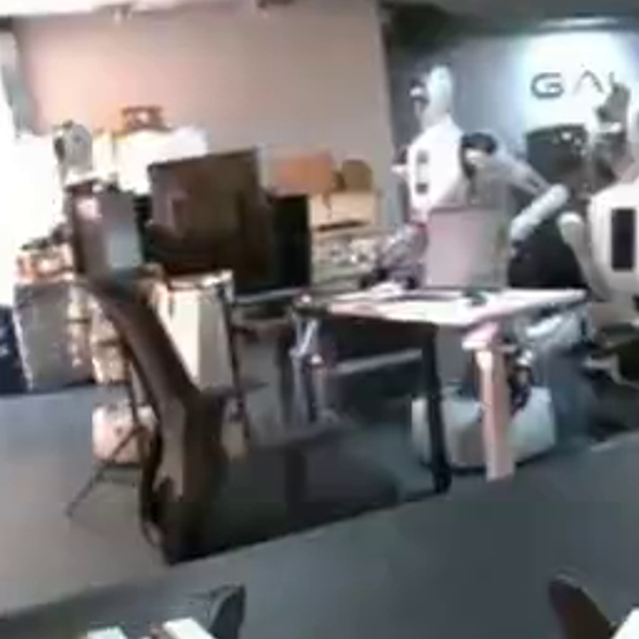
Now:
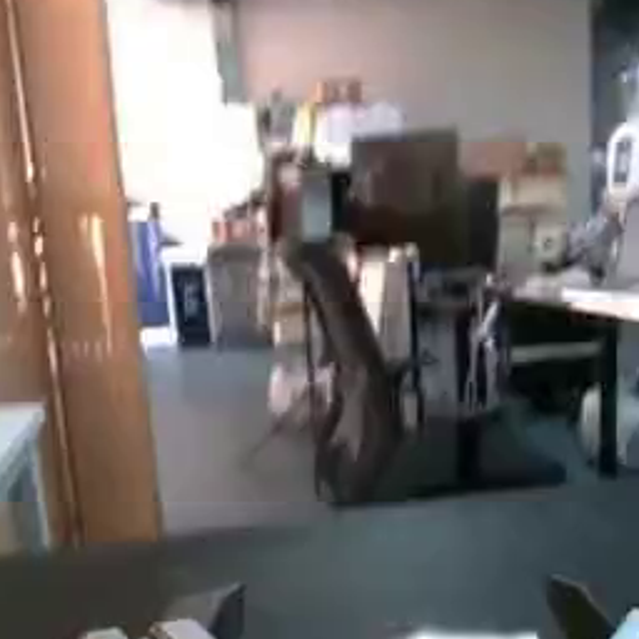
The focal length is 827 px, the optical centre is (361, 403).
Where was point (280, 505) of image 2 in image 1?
[115, 552]
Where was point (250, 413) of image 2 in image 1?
[74, 458]
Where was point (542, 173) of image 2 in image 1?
[352, 189]
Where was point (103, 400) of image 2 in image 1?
out of view
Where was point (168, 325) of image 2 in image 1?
out of view
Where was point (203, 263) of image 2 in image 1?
[11, 303]
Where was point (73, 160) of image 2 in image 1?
out of view
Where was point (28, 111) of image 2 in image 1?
out of view
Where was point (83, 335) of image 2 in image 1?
out of view
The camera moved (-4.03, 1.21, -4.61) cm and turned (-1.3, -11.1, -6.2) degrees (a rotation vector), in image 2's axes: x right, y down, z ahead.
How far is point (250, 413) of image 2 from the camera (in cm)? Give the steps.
Same point in image 1: (74, 458)
Lens distortion: small
With the camera's turn undone = (74, 458) rotated by (1.3, 11.1, 6.2) degrees = (241, 416)
Disparity in x = 241 - 250 = -9 px, too small to triangulate
Estimated depth ≈ 456.0 cm
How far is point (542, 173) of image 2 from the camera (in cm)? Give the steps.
Same point in image 1: (352, 189)
Lens distortion: small
With the camera's turn undone = (352, 189) rotated by (1.3, 11.1, 6.2) degrees = (539, 174)
Disparity in x = 539 - 542 = -3 px, too small to triangulate
Estimated depth ≈ 639.7 cm
